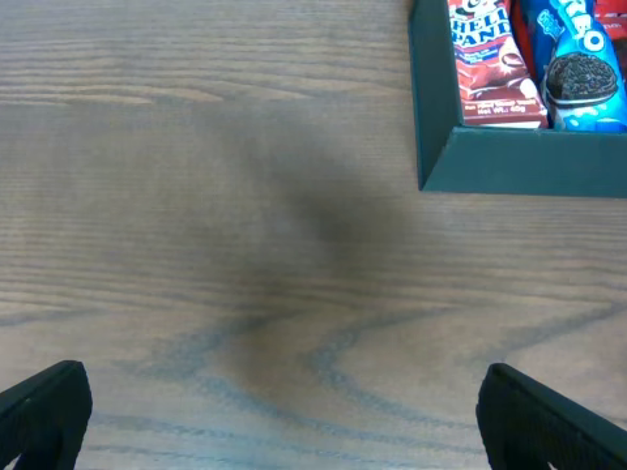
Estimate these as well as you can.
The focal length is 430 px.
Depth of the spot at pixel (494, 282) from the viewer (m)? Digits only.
0.301
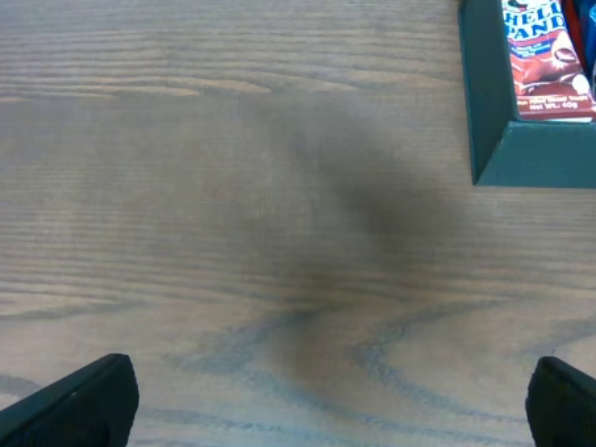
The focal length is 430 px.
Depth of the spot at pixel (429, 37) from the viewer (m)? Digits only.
0.370
